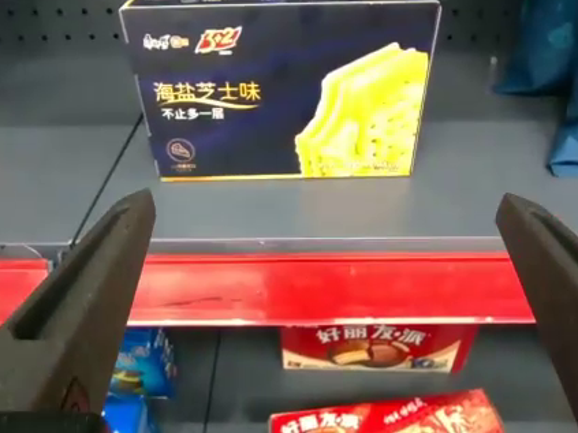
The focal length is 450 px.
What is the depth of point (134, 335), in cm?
53.6
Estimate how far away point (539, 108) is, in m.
0.363
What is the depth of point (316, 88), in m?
0.262
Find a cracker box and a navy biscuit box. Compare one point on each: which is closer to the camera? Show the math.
Cracker box: pixel (376, 347), depth ≈ 60.7 cm
Navy biscuit box: pixel (282, 71), depth ≈ 25.8 cm
Comparison: 25.8 < 60.7
Closer to the camera: navy biscuit box
